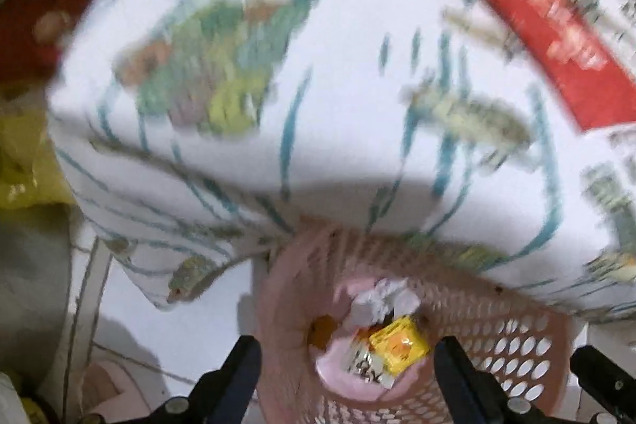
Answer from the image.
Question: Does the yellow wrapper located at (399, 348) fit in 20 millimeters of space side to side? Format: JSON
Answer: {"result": false}

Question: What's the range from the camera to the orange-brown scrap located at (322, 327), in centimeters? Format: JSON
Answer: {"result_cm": 38.8}

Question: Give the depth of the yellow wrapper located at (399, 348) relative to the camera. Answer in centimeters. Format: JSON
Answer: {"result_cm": 38.0}

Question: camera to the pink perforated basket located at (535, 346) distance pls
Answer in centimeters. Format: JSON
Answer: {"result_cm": 24.7}

